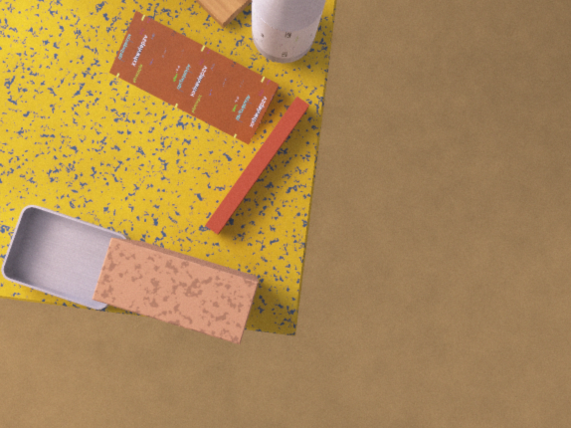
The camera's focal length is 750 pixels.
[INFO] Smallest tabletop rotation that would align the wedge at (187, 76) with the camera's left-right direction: 27°
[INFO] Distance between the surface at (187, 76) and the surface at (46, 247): 17.1 centimetres
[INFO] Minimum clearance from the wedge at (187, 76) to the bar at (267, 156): 1.0 centimetres
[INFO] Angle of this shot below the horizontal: 86°
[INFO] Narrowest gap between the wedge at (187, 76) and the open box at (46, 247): 10.6 centimetres
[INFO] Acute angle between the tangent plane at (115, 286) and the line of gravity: 90°
